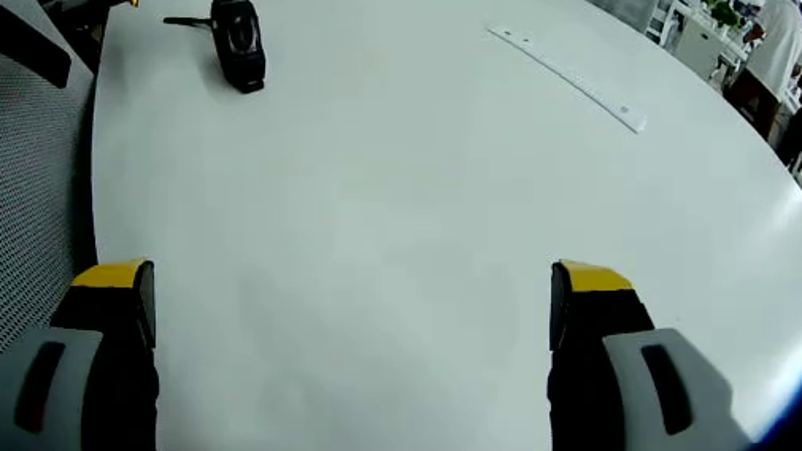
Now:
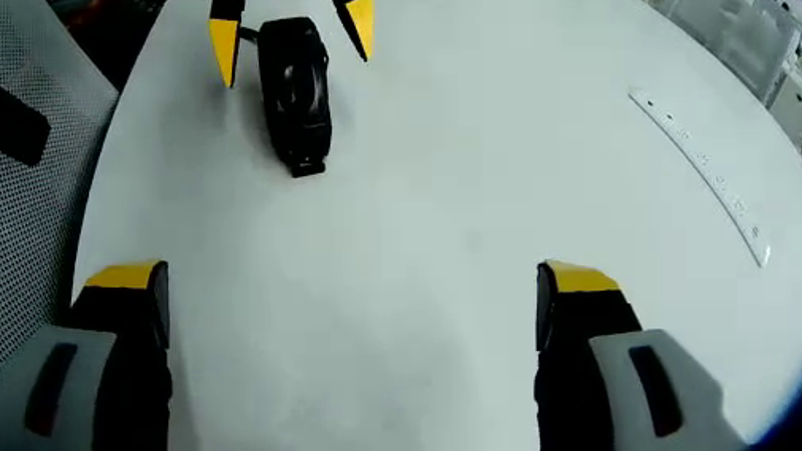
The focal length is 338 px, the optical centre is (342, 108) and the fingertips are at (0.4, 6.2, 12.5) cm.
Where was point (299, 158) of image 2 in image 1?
[246, 81]
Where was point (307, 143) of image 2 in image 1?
[251, 69]
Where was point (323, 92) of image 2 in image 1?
[258, 37]
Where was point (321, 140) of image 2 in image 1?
[260, 67]
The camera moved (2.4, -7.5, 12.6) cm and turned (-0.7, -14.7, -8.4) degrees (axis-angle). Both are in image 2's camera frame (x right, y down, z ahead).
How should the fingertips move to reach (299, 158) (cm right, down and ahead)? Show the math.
Same point in image 1: (246, 81)
Lens distortion: small
Without the rotation = (246, 81) rotated by (0.7, 14.7, 8.4) degrees = (340, 71)
Parallax in y = 71 - 158 = -87 px
Pixels from centre = 71 - 108 = -37 px
Depth = (focal length × move down - pixels from centre × move ahead) / parallax = (338 × (-7.5) - (-37) × 12.6) / (-87) = (-2535 - (-466.2)) / (-87) = -2068.8 / (-87) = 23.8 cm
Right of the camera = (x - centre x) × depth / focal length = (299 - 342) × 23.8 / 338 = -3.0 cm
Down from the camera = (y - centre y) × depth / focal length = (158 - 108) × 23.8 / 338 = 3.5 cm
Offset = (right, down, depth) - fingertips = (-3.0, 3.5, 23.8) - (0.4, 6.2, 12.5) = (-3.4, -2.7, 11.3) cm
If I closed now, would that point be between the fingertips? no
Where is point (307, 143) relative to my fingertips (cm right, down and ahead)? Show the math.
Same point in image 1: (251, 69)
Lens distortion: small
Without the rotation = (251, 69) rotated by (0.7, 14.7, 8.4) degrees = (346, 60)
Parallax in y = 60 - 143 = -83 px
Pixels from centre = 60 - 108 = -48 px
Depth = (focal length × move down - pixels from centre × move ahead) / parallax = (338 × (-7.5) - (-48) × 12.6) / (-83) = (-2535 - (-604.8)) / (-83) = -1930.2 / (-83) = 23.3 cm
Right of the camera = (x - centre x) × depth / focal length = (307 - 342) × 23.3 / 338 = -2.4 cm
Down from the camera = (y - centre y) × depth / focal length = (143 - 108) × 23.3 / 338 = 2.4 cm
Offset = (right, down, depth) - fingertips = (-2.4, 2.4, 23.3) - (0.4, 6.2, 12.5) = (-2.8, -3.8, 10.8) cm
If I closed now, would that point be between the fingertips? no
